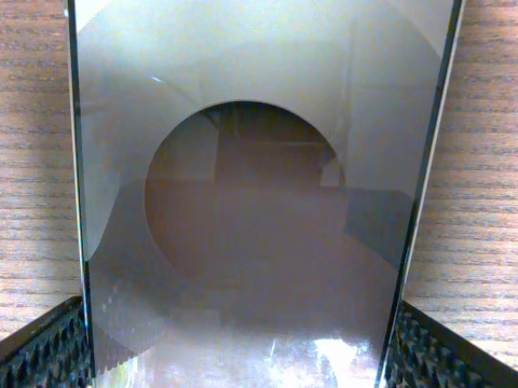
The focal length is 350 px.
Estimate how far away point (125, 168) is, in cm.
7.7
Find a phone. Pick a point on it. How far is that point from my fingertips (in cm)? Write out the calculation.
Where the fingertips would meet: at (243, 318), depth ≈ 9.5 cm
Phone: at (257, 106), depth ≈ 7.5 cm
Ahead = object depth - fingertip depth = 7.5 - 9.5 = -2.0 cm
Right of the fingertips ≈ 0.3 cm
Down from the fingertips ≈ -5.3 cm
Straight-line distance = √(ahead² + right² + down²) = √((-2.0)² + 0.3² + (-5.3)²) = 5.7 cm
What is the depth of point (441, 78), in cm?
7.5
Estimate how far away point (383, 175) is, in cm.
8.0
